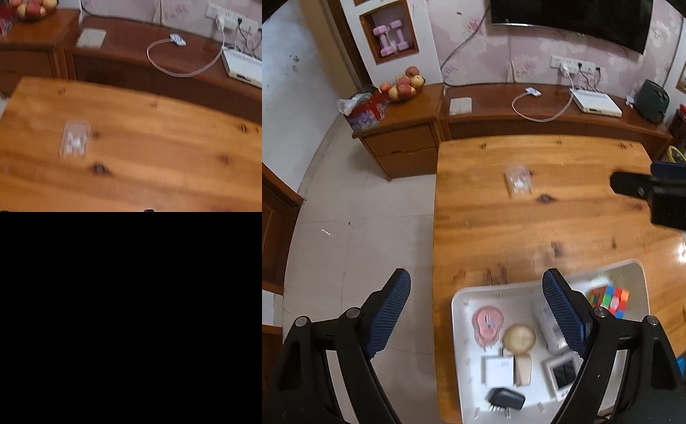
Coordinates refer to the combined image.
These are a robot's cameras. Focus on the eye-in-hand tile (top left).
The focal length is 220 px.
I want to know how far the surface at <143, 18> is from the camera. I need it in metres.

approximately 1.262 metres

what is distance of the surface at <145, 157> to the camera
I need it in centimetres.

approximately 38.4 centimetres

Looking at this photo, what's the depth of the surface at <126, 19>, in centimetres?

approximately 128.4 centimetres

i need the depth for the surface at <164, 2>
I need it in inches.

approximately 45.6 inches

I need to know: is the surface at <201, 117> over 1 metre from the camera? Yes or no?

no

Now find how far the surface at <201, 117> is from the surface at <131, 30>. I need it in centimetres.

approximately 87.1 centimetres

